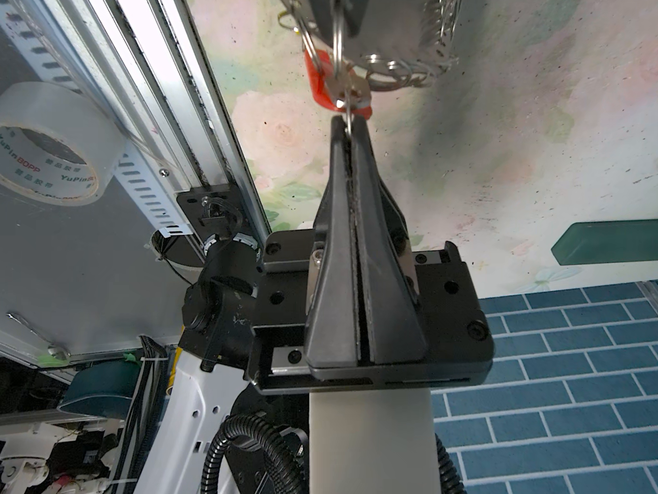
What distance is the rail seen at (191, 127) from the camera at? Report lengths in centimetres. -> 30.9 cm
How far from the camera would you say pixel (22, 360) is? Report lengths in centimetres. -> 70.3 cm
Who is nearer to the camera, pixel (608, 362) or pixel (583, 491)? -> pixel (583, 491)
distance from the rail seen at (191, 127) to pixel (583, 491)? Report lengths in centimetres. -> 70.9 cm
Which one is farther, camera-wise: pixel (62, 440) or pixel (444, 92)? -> pixel (62, 440)
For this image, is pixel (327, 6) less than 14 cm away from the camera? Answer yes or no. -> yes
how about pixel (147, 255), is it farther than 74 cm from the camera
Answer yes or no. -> no
